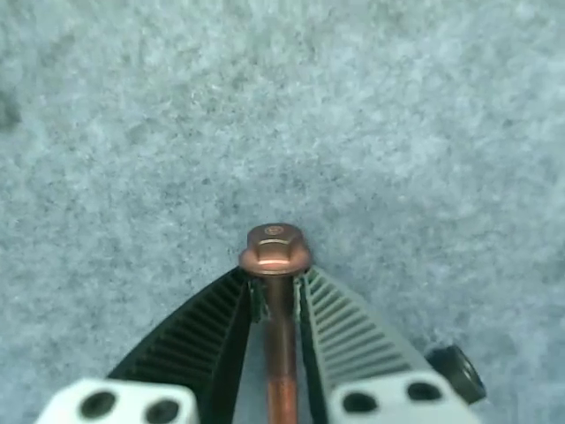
Give the depth of point [143, 374] relative to the camera. Give it in meters. Answer: approx. 0.081 metres
Checking: how far is point [169, 149] from my camera right now? Give it in meters. Answer: approx. 0.114 metres
camera to point [526, 218] longer than camera to point [552, 403]? Answer: no
Estimate the distance from the camera to point [530, 105]. Give it in meters. Answer: approx. 0.104 metres
Given 0.2 metres, is point [346, 251] nearer the camera than that? Answer: yes
Could you work out the distance between point [346, 251] and point [526, 218]? Give it in meters. Answer: approx. 0.052 metres
